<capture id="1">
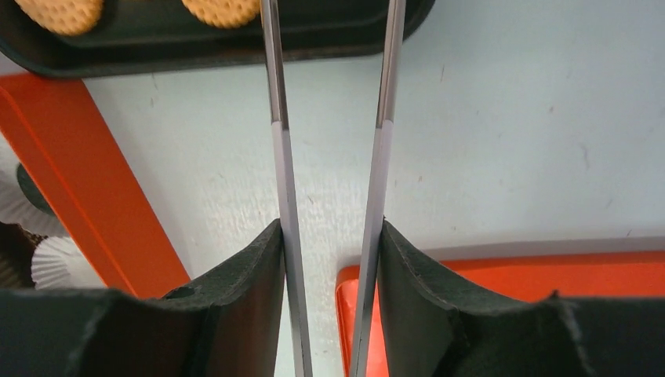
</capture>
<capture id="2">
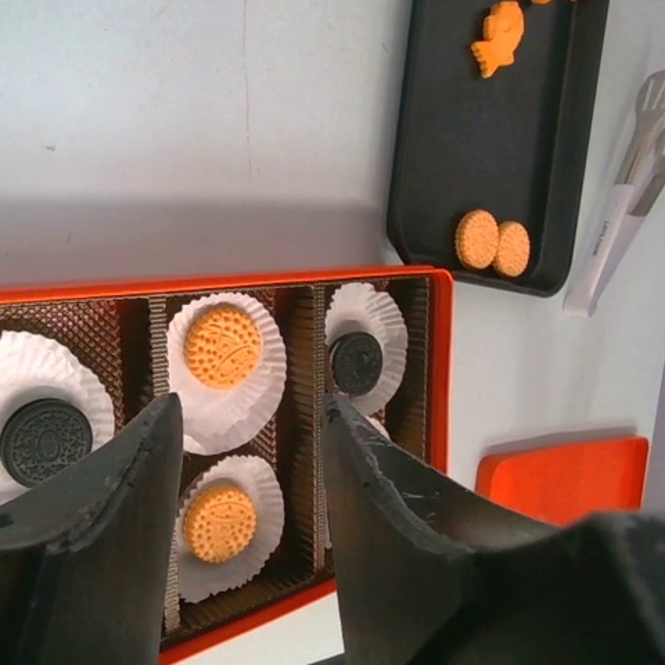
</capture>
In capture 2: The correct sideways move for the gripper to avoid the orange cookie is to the right.
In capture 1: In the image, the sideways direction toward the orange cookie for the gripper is left.
